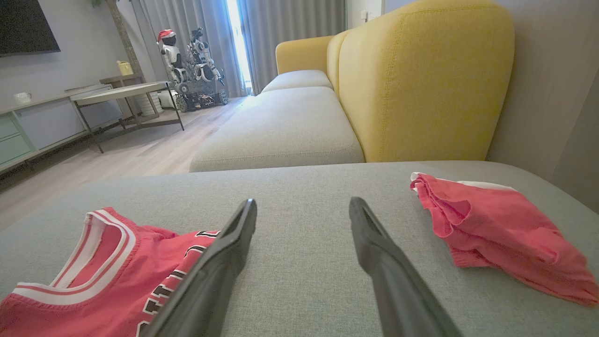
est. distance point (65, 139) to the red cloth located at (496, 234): 293.8 cm
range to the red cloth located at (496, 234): 21.4 cm
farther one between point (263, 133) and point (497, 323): point (263, 133)
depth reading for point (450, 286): 23.5 cm
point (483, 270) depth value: 24.6 cm
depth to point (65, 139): 198.8 cm
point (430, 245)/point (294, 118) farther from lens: point (294, 118)
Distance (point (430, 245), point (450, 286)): 5.4 cm
